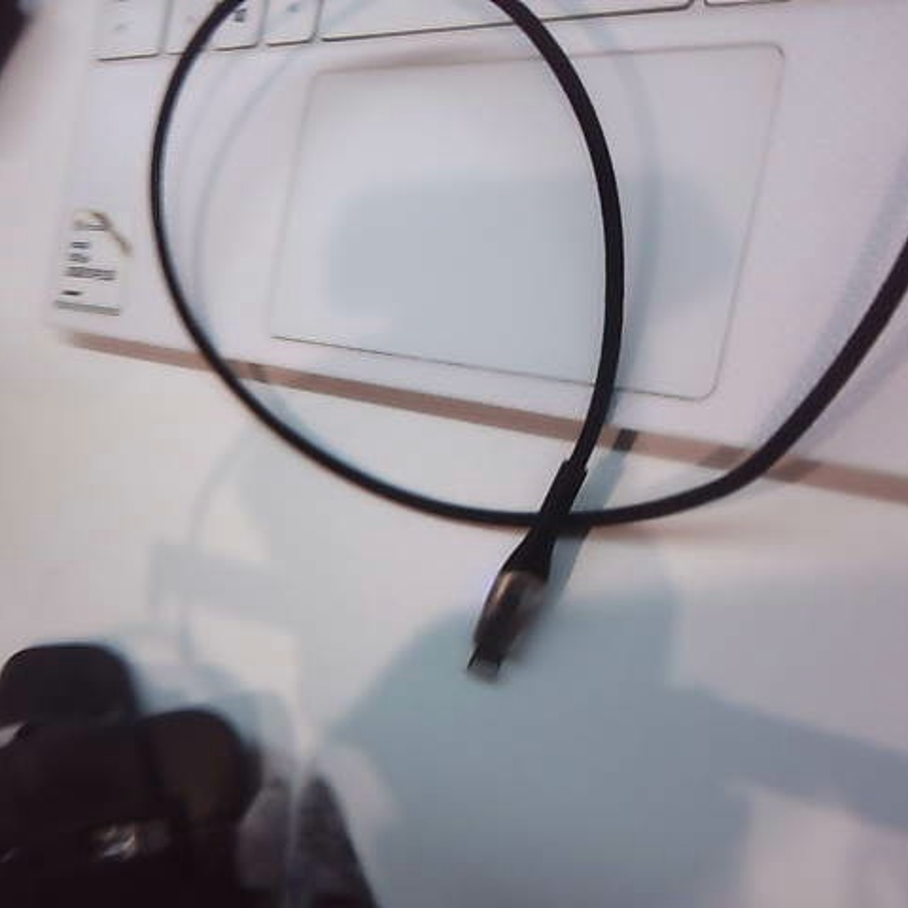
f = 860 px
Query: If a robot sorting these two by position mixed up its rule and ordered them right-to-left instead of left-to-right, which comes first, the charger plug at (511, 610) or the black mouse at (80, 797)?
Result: the charger plug
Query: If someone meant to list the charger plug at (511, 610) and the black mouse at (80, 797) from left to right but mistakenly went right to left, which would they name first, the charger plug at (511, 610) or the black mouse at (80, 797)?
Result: the charger plug
